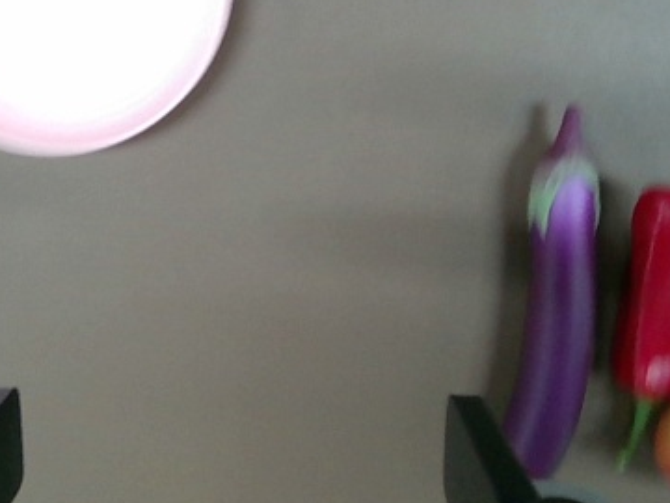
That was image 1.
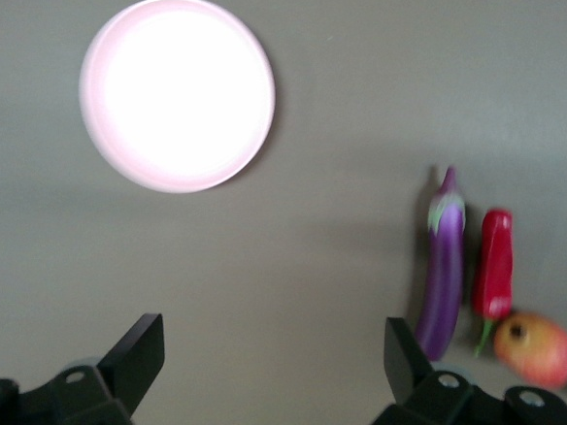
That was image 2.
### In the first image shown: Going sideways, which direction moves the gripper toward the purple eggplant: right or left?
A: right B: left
A

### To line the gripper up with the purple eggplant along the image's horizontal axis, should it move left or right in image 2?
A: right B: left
A

